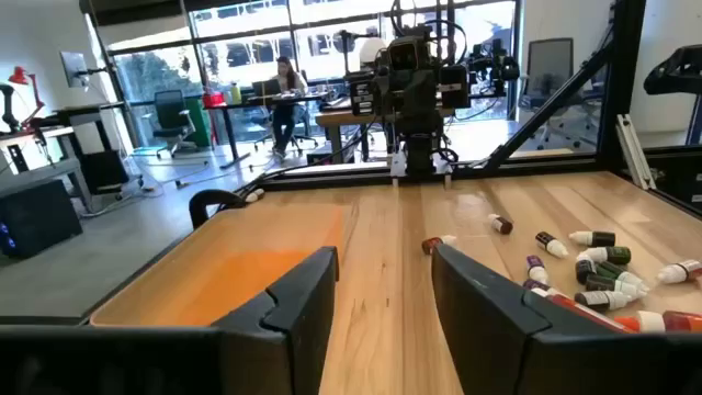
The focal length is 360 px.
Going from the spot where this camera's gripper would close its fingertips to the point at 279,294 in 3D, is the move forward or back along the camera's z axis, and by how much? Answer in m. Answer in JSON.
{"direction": "back", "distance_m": 0.037}

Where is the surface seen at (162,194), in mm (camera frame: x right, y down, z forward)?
(-1999, -67, 3712)

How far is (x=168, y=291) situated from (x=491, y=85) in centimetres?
198.7

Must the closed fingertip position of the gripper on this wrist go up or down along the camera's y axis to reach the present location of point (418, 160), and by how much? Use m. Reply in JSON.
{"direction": "up", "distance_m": 0.103}

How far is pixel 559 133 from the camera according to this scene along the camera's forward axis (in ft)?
11.164

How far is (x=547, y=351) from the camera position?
0.168ft

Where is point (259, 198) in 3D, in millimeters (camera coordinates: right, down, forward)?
(-199, -7, 754)

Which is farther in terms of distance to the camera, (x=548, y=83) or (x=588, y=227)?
(x=548, y=83)

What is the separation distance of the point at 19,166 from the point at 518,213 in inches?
150.41

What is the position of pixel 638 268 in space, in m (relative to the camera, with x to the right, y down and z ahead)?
(0.317, 0.074, 0.390)

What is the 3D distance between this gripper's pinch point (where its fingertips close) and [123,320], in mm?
334

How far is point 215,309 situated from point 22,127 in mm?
3624

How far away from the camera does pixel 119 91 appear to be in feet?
13.703

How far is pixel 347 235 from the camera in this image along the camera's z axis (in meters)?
0.551

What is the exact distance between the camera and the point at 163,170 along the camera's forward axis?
4419 mm

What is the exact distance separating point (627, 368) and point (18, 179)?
144.74 inches

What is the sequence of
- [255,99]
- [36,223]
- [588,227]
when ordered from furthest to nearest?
[255,99], [36,223], [588,227]

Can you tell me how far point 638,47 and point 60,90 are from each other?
427.8 cm

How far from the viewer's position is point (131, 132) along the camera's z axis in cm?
456.2

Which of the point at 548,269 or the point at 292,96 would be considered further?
the point at 292,96

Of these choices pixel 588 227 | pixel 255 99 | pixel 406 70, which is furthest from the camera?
pixel 255 99

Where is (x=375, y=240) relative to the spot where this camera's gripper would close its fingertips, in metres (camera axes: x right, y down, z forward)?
(0.023, 0.039, 0.412)

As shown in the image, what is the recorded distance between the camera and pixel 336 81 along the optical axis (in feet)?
13.083

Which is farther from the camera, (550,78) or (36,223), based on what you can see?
(550,78)

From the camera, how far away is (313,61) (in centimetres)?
400.7

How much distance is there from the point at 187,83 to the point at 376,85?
4.593 m

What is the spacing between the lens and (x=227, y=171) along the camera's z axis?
409.9 centimetres
